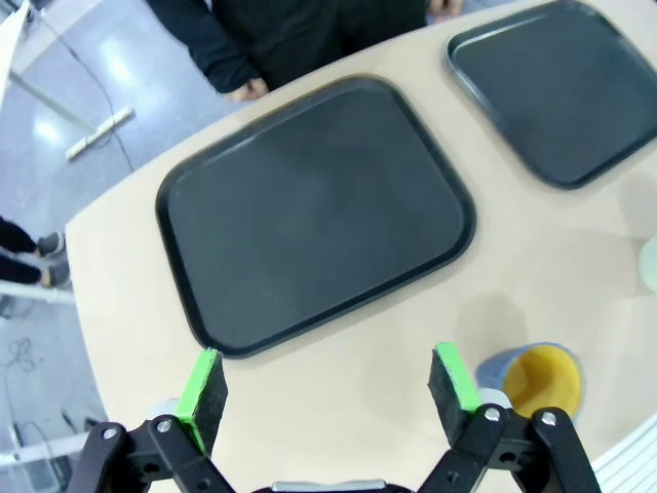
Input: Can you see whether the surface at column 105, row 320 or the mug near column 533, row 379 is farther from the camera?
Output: The surface at column 105, row 320.
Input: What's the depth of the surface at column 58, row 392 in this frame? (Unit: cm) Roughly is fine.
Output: Around 141 cm.
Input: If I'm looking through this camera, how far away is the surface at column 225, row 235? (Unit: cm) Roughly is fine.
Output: Around 43 cm.
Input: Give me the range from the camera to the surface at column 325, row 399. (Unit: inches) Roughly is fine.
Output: Around 15 in.
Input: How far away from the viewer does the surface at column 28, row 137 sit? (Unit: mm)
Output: Around 1895 mm.
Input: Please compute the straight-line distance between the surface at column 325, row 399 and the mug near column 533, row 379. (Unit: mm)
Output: Around 212 mm.
